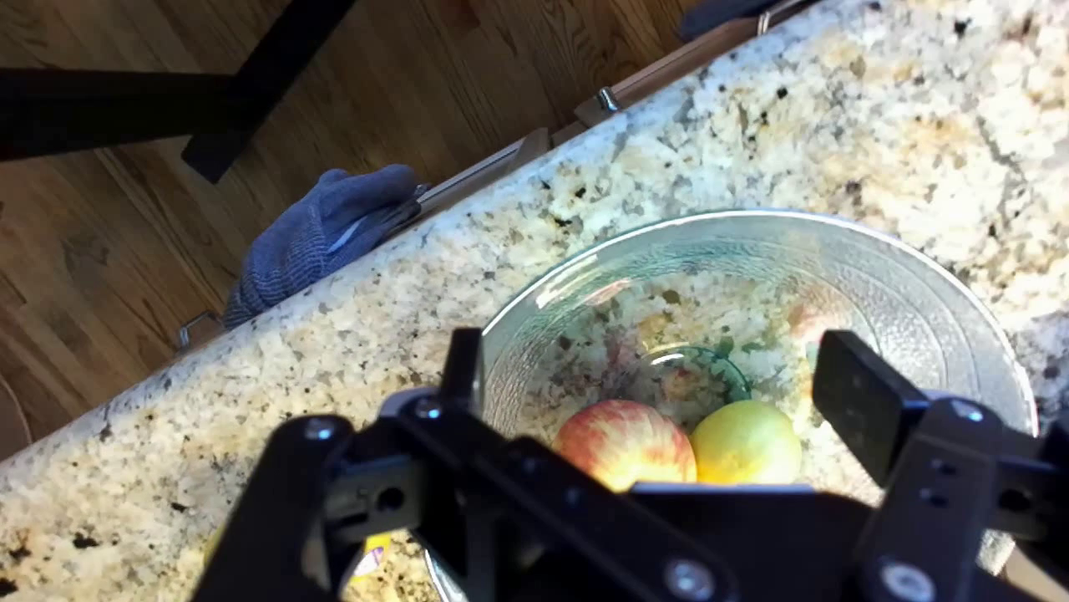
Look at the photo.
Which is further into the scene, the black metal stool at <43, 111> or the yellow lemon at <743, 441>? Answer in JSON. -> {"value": "black metal stool"}
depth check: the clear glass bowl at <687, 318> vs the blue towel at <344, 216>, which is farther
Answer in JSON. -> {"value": "blue towel"}
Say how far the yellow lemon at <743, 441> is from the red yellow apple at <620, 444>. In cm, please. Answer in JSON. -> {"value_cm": 8}
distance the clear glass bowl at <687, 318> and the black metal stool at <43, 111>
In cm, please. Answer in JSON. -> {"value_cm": 68}
